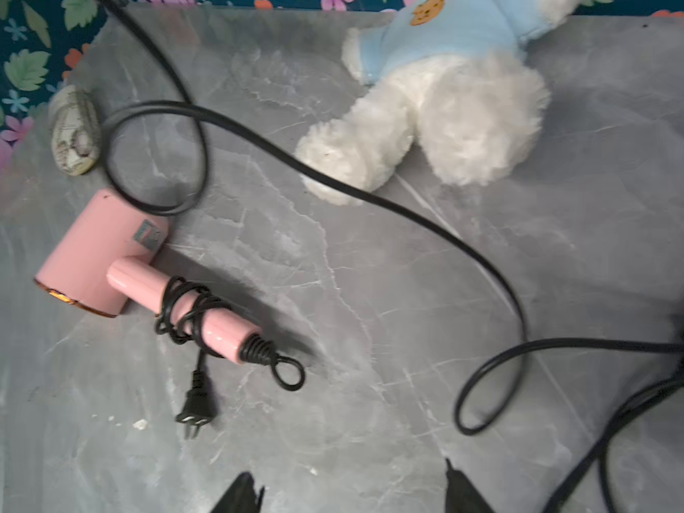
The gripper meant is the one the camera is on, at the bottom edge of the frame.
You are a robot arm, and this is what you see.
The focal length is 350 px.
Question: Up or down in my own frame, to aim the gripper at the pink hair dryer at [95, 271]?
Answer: down

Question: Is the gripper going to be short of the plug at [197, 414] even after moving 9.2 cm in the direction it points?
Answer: yes

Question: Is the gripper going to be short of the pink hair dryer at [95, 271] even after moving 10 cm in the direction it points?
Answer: yes

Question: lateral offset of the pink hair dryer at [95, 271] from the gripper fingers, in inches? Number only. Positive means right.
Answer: -9.3

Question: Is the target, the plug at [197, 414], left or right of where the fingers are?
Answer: left

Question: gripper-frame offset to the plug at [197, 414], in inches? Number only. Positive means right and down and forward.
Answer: -4.8, 5.1, 6.2

